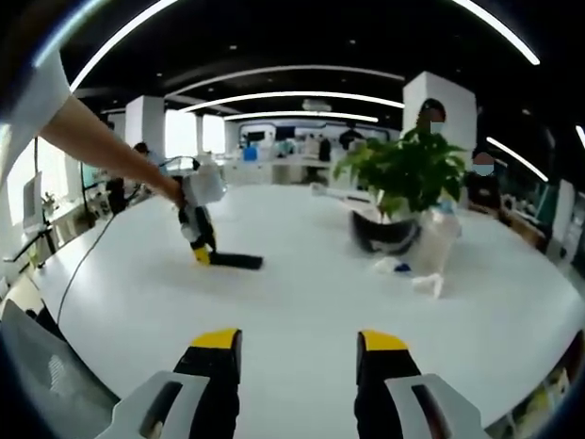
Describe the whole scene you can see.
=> A wide fisheye view shows a large white table in an open office with a dark ceiling and curved-looking strip lights. A leafy green plant in a dark pot stands on the right side of the table with some pale items beside it, while on the left an arm reaches in with a black and yellow gripper-like device. People and desks are visible in the background.
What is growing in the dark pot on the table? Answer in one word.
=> Plant
Say how far the potted green plant at pixel (x=403, y=176) is from the surface at (x=388, y=302).
=> Estimated: 0.30 m.
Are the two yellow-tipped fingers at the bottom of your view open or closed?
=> Open, spread apart
Looking at this photo, what's the depth of the surface at (x=205, y=114)?
=> Looks like 4.79 m.
